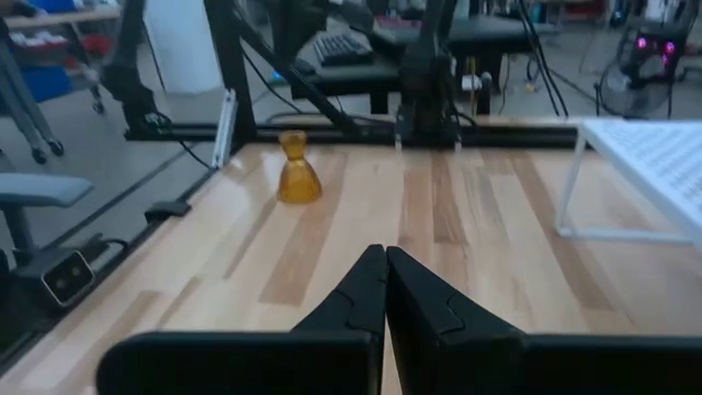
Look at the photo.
Seen from the camera, the point at x=609, y=66 lies further off than the point at x=448, y=101 by about 2.357 meters.
distance from the point at x=448, y=101 to the point at x=200, y=303 is roughly 0.514 meters
The point at x=129, y=68 has a depth from the camera of 0.701 meters.
Of the point at x=200, y=303 and the point at x=25, y=147, the more distant from the viewpoint is the point at x=25, y=147.
Comparing how far the point at x=267, y=102 and the point at x=48, y=352 are from the camera, the farther is the point at x=267, y=102.
A straight line from the point at x=25, y=147 to the point at x=48, y=352 would be 3.375 meters long.
